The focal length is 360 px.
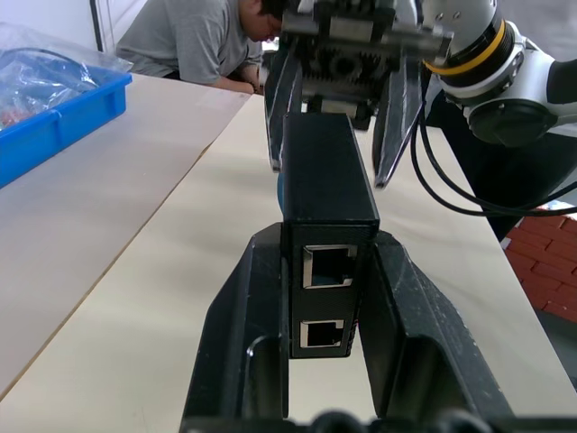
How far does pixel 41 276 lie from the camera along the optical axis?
0.947 feet

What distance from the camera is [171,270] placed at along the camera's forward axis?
0.313 meters

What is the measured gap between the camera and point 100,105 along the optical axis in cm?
49.6

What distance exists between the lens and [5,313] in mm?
257

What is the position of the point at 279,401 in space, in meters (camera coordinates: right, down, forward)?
(-0.002, 0.034, 0.066)

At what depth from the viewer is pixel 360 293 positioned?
8.4cm

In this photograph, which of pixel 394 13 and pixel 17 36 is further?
pixel 17 36

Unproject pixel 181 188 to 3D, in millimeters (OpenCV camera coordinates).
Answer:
(-127, -34, 415)

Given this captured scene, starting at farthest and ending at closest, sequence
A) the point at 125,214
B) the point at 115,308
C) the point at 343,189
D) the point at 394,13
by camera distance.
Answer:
the point at 125,214
the point at 115,308
the point at 394,13
the point at 343,189

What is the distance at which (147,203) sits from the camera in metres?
0.386

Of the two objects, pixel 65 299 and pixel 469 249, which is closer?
pixel 65 299

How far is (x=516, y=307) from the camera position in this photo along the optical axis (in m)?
0.324

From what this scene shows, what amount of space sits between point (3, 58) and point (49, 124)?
0.606ft

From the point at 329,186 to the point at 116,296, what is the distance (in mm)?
259

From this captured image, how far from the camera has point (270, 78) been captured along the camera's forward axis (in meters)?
0.154

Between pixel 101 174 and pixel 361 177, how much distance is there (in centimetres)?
41.4

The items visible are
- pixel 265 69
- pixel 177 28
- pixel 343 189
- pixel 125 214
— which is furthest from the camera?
pixel 177 28

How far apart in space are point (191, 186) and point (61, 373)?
241 millimetres

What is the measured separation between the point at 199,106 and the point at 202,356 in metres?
0.620

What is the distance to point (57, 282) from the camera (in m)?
0.286

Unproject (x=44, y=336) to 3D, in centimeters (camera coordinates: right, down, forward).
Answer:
(-17.4, 8.4, 24.8)

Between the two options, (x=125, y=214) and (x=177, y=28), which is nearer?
(x=125, y=214)

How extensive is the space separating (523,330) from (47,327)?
1.246ft
